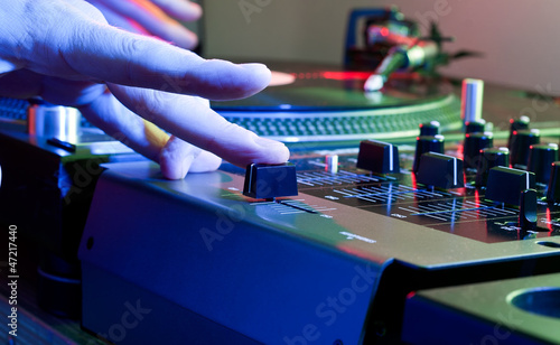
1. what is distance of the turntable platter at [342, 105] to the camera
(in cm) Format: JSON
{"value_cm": 120.3}
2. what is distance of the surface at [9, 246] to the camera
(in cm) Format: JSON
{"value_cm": 118.5}
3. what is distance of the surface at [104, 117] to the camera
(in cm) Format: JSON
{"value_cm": 98.3}
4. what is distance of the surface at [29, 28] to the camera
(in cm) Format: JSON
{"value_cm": 82.1}
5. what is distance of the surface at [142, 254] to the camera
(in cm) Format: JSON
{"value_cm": 90.3}
